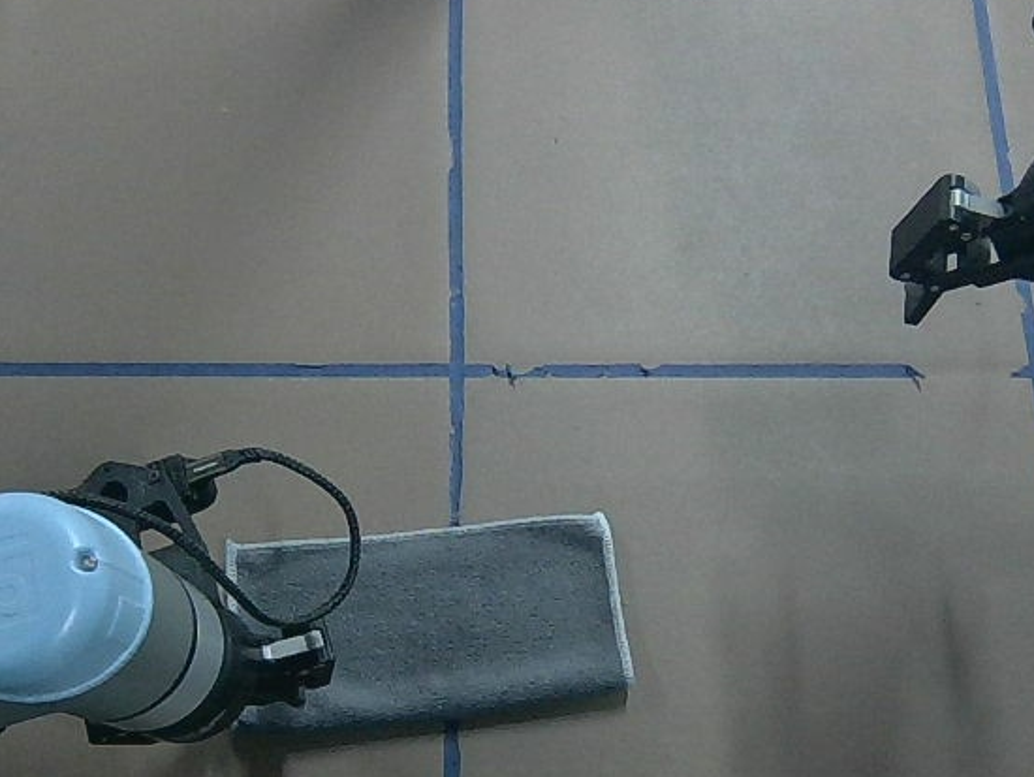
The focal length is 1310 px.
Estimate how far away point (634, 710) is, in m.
0.816
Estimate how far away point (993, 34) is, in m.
0.996
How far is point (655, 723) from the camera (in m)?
0.814
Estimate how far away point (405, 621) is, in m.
0.826
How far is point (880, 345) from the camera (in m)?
0.906
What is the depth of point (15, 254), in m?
0.926
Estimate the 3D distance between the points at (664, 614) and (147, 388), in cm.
37.8
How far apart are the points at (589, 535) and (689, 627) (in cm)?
8.6
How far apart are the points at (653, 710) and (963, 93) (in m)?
0.531
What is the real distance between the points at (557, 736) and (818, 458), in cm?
26.0
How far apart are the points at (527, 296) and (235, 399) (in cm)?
21.4
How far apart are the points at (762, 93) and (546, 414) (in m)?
0.313
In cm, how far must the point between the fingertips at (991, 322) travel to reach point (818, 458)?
17.2
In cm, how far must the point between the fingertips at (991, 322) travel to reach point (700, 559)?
22.9
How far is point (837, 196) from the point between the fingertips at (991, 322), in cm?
24.9
